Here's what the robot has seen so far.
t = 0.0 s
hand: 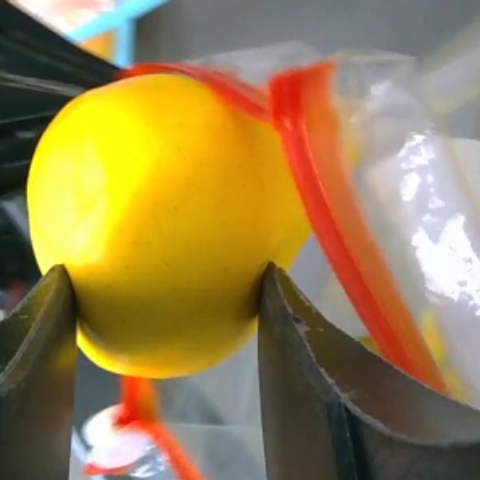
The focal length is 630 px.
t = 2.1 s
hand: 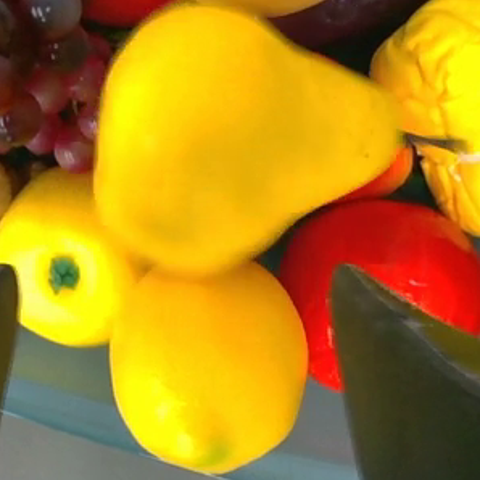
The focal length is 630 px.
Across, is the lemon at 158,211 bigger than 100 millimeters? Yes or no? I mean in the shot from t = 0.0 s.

no

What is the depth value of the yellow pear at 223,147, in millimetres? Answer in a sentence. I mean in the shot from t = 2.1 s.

The depth is 167 millimeters.

